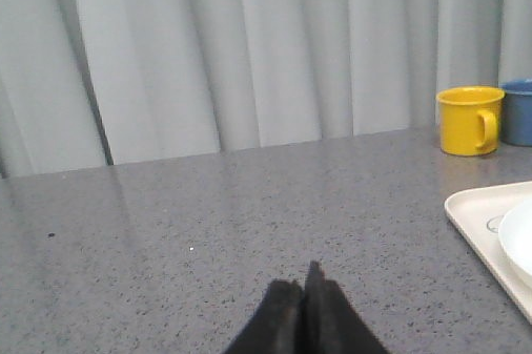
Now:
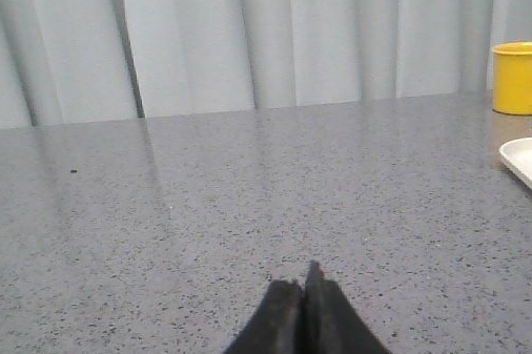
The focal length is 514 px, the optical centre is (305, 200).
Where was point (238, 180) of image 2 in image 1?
[210, 239]
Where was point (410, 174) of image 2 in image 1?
[368, 229]
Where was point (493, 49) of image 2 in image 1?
[438, 96]
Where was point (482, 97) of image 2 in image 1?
[432, 134]
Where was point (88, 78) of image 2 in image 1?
[56, 128]
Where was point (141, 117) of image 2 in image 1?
[110, 164]
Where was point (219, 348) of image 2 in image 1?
out of view
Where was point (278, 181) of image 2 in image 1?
[248, 239]
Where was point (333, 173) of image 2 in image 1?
[299, 229]
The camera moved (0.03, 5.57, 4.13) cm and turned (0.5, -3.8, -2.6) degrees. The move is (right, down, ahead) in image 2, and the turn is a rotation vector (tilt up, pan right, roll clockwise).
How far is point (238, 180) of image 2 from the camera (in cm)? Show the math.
In image 1: (210, 239)
Lens distortion: small
Corrected for the turn = (210, 239) rotated by (-0.5, 3.8, 2.6) degrees = (243, 240)
Disparity in y = 240 - 180 = 60 px
Pixels from centre = 240 - 200 = 40 px
Depth = (focal length * move down - pixels from centre * move ahead) / disparity = (514 * 5.57 - 40 * 4.13) / 60 = (2862.98 - 165.2) / 60 = 2697.78 / 60 = 45.0 cm
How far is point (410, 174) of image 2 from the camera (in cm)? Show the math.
In image 1: (368, 229)
Lens distortion: small
Corrected for the turn = (368, 229) rotated by (-0.5, 3.8, 2.6) degrees = (401, 237)
Disparity in y = 237 - 174 = 63 px
Pixels from centre = 237 - 200 = 37 px
Depth = (focal length * move down - pixels from centre * move ahead) / disparity = (514 * 5.57 - 37 * 4.13) / 63 = (2862.98 - 152.81) / 63 = 2710.17 / 63 = 43.0 cm
